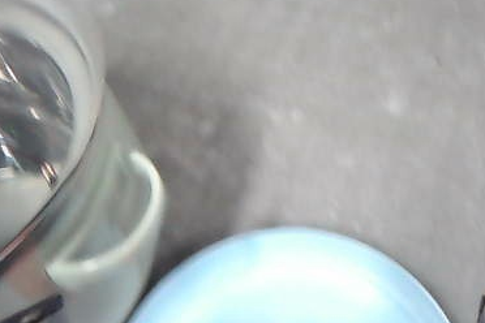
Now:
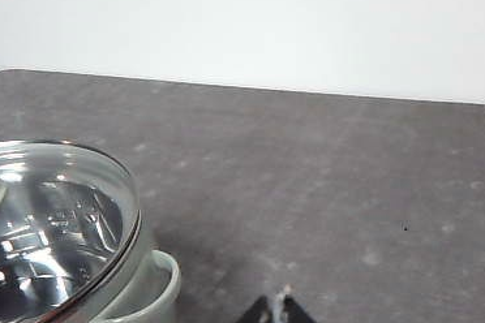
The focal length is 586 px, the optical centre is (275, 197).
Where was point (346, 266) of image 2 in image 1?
[364, 115]
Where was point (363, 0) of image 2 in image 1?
out of view
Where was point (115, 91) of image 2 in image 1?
out of view
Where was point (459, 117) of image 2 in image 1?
out of view
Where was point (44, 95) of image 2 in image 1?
out of view
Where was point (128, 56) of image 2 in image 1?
out of view
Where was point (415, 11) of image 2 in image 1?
out of view
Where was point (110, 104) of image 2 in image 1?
out of view
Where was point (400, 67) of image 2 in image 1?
out of view
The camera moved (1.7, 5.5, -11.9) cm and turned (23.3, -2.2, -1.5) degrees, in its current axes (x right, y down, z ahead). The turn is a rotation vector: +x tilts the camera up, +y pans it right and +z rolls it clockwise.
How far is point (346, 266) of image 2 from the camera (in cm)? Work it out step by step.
Same point in image 1: (364, 115)
Lens distortion: small
Without the rotation = (364, 115) rotated by (-23.3, 2.2, 1.5) degrees = (389, 361)
Disparity in y = 361 - 266 = 95 px
Pixels from centre = 361 - 197 = 164 px
Depth = (focal length * move down - pixels from centre * move ahead) / disparity = (586 * 5.5 - 164 * (-11.9)) / 95 = (3223 - (-1951.6)) / 95 = 5174.6 / 95 = 54.5 cm
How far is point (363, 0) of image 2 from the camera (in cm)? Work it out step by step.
Same point in image 1: out of view, so can't triangulate
Depth by eye: about 76.3 cm
